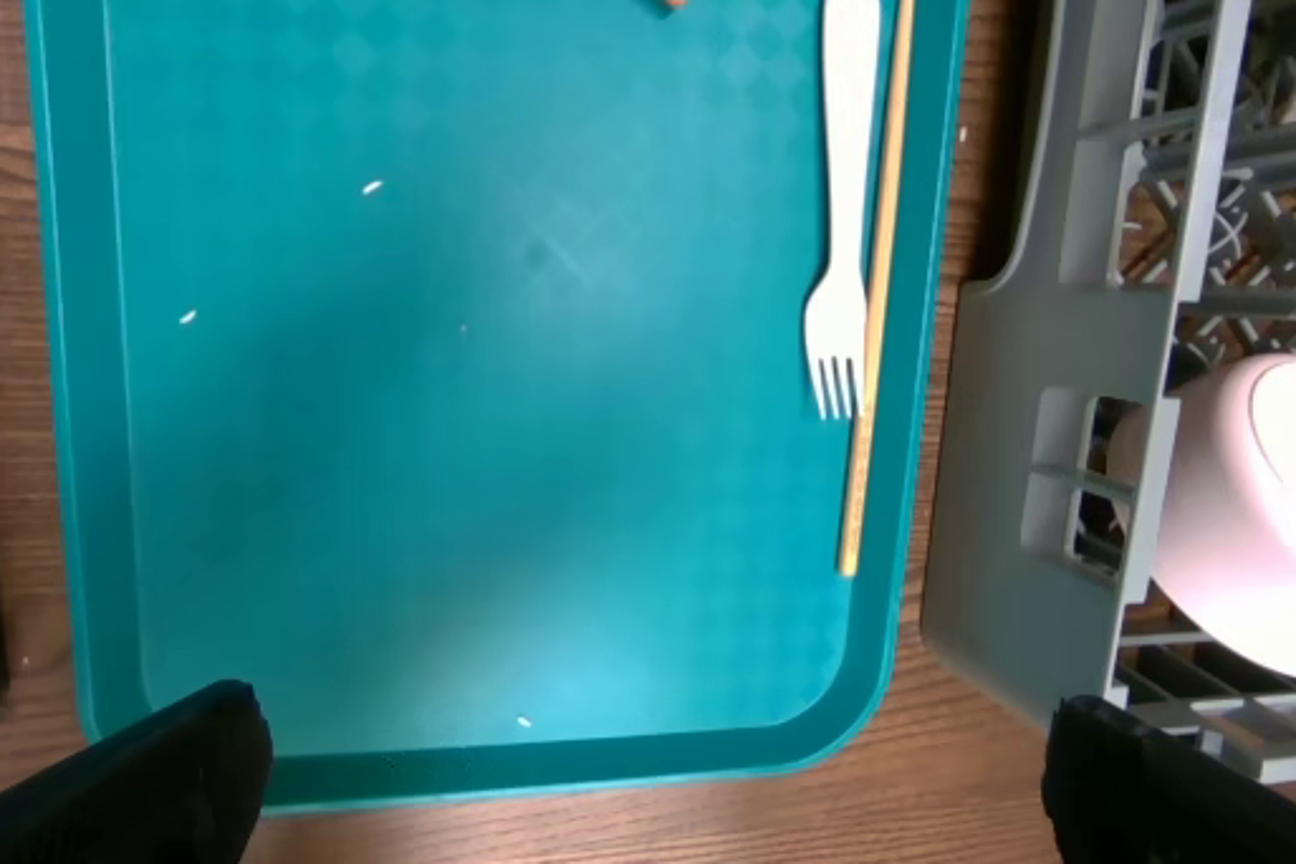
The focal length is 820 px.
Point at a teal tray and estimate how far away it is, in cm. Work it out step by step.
Position in the image: (450, 458)
Edges: (56, 395), (923, 395)
Span in pixels = 923 − 56 = 867 px
Actual span ≈ 30.2 cm
Distance from the camera = focal length × actual span ÷ span in pixels = 820 × 30.2 ÷ 867 = 28.6 cm
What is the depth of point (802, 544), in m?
0.338
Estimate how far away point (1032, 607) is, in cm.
29.6
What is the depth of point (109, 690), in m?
0.280
